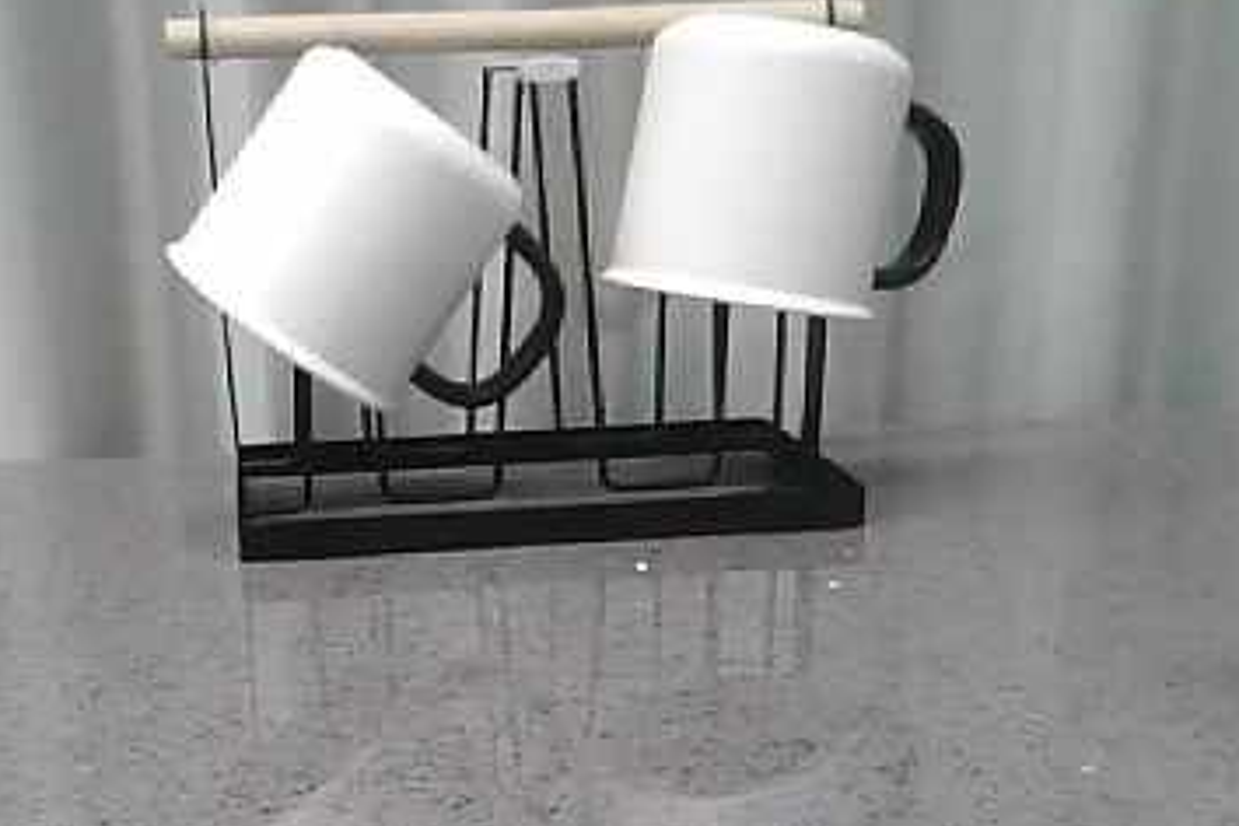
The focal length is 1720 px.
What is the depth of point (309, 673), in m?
0.491
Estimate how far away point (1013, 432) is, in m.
0.776
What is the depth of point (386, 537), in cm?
60.3
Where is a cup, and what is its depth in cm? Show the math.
Location: (355, 215)
Edge pixels: (302, 366), (468, 145)
Apparent size = sqrt((468 - 302)**2 + (366 - 145)**2) = 276 px
Real size ~ 8.5 cm
Depth = focal length * real size / apparent size = 1720 * 8.5 / 276 = 53.0 cm
